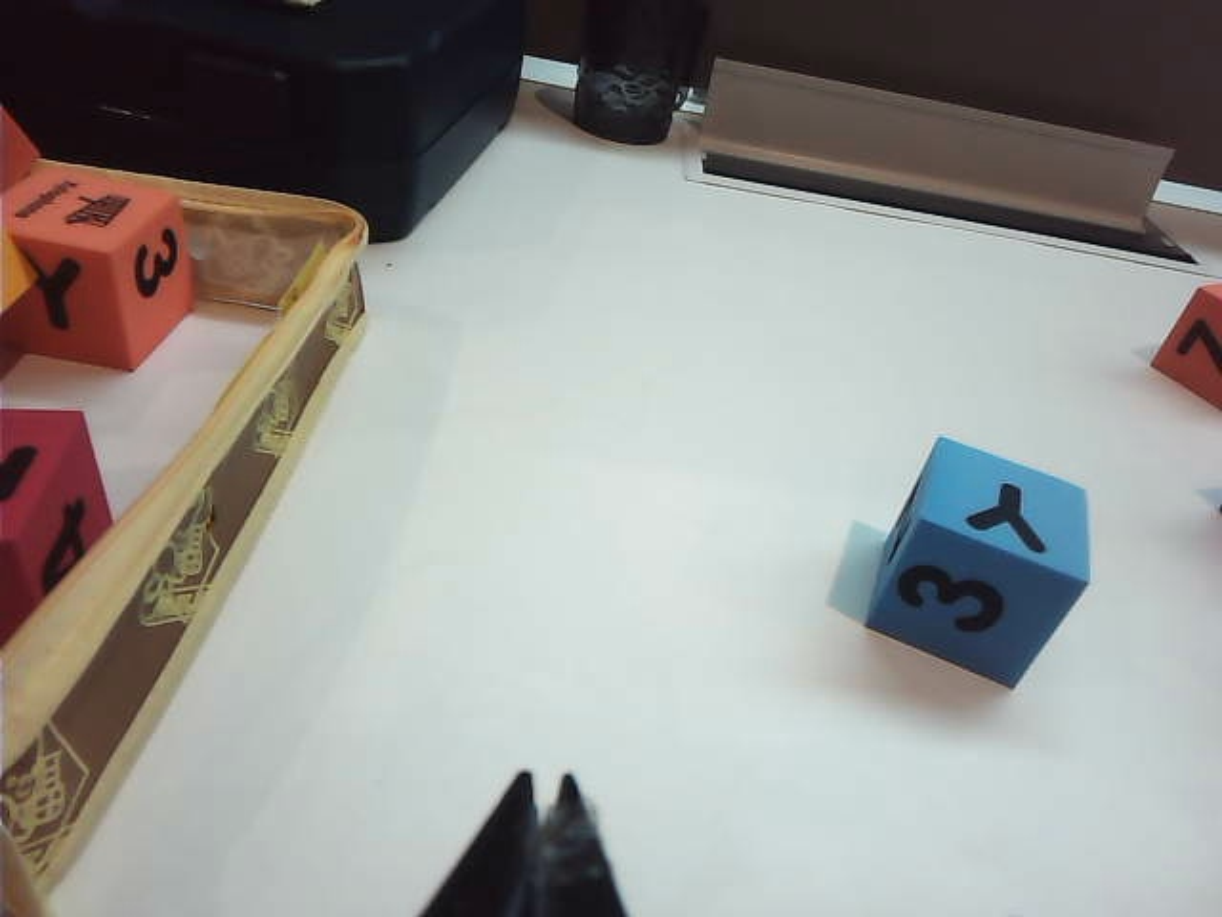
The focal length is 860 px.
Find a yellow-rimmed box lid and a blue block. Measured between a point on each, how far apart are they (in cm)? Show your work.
Yellow-rimmed box lid: at (189, 556), depth ≈ 23.6 cm
Blue block: at (980, 560), depth ≈ 26.0 cm
Difference in the image plane ≈ 22.4 cm
Depth difference = 26.0 - 23.6 = 2.4 cm
Total distance = √(difference in the image plane² + depth difference²) = √(22.4² + 2.4²) = 22.5 cm
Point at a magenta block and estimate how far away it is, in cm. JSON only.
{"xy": [46, 509], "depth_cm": 20.8}
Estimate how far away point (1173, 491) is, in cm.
39.3
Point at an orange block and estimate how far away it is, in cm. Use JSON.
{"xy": [94, 268], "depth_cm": 30.1}
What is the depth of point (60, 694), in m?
0.174
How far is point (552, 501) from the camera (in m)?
0.314
